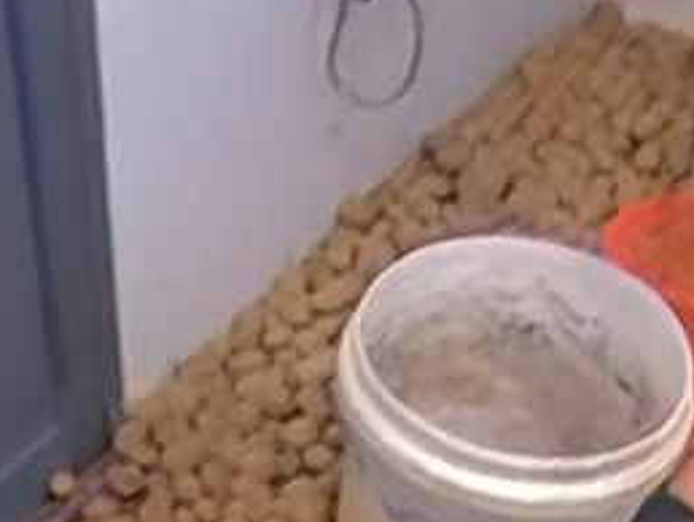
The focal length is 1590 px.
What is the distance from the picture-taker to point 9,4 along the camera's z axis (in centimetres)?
133.4

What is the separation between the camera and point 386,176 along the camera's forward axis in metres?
2.044

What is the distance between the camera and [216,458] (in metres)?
1.769

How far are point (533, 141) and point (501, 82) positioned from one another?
118 millimetres

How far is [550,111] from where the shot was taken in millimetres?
2164

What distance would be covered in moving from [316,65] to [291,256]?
297mm

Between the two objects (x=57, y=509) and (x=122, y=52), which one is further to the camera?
(x=57, y=509)

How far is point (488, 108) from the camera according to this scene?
2135 mm

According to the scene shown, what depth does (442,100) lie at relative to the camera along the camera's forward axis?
6.872ft

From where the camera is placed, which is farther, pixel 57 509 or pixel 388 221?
pixel 388 221

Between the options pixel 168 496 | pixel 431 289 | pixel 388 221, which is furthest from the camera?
pixel 388 221

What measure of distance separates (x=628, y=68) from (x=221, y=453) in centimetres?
84.3

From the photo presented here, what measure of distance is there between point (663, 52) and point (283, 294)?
2.343 ft

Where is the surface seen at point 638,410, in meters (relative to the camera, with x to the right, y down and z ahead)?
(0.258, 0.133, 1.424)

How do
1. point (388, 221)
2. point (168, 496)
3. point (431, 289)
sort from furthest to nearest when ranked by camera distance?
point (388, 221), point (168, 496), point (431, 289)

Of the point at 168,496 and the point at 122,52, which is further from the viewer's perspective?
the point at 168,496

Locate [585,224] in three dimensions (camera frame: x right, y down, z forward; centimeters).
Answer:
(29.6, -4.4, 202.8)

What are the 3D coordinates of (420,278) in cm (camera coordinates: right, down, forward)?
(6.3, 1.6, 138.1)

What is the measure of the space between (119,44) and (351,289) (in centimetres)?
62.1

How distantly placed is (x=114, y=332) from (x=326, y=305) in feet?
1.183

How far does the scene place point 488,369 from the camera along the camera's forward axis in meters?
1.491

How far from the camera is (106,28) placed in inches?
55.38

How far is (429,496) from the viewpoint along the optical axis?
48.41 inches
